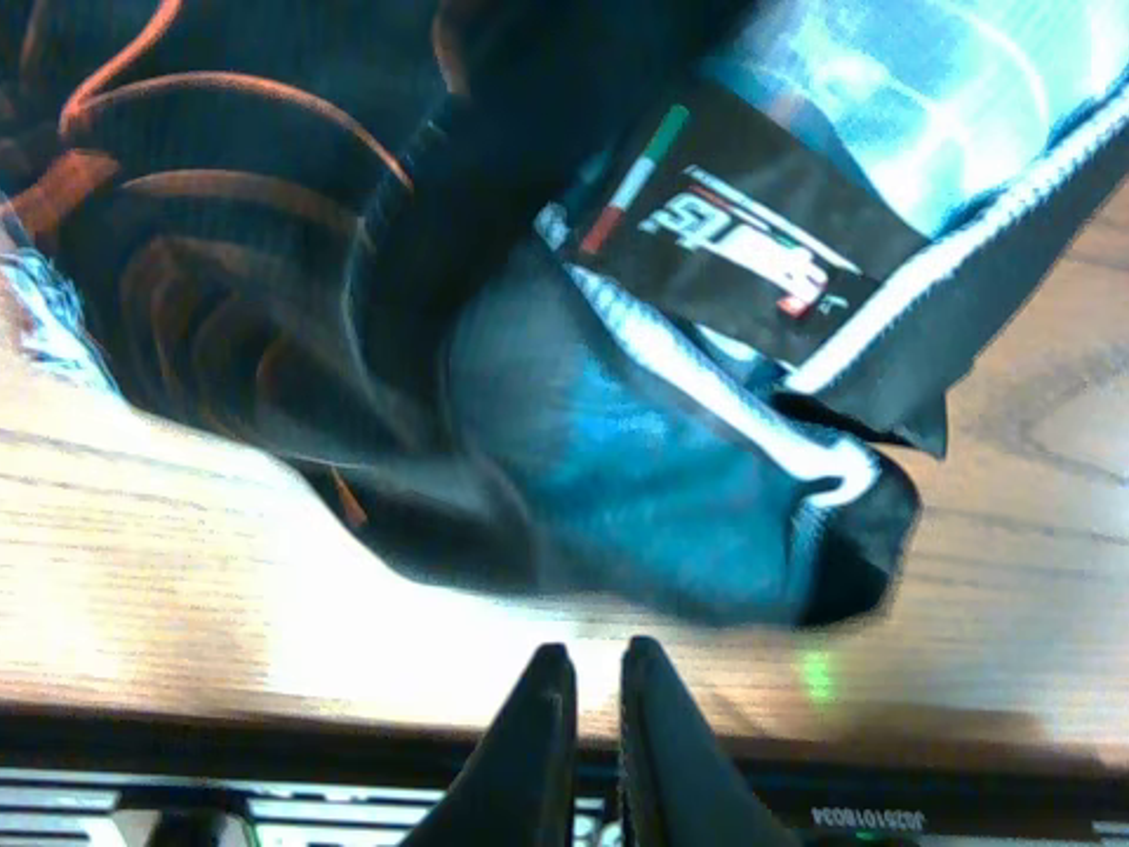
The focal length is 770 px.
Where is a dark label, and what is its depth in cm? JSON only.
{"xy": [739, 234], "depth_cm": 11.3}
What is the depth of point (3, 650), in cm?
25.0
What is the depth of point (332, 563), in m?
0.229
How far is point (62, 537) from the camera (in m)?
0.219
